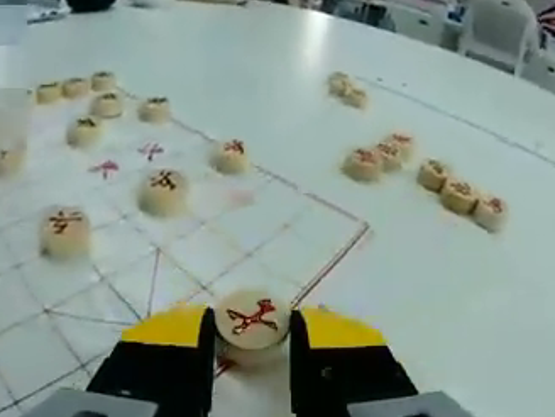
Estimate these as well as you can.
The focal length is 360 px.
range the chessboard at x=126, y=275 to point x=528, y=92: 81.8 cm
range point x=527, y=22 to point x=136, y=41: 240.2 cm
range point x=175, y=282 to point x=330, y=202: 10.5 cm
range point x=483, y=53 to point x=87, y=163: 258.4 cm
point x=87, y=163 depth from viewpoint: 20.5 cm
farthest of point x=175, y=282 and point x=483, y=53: point x=483, y=53
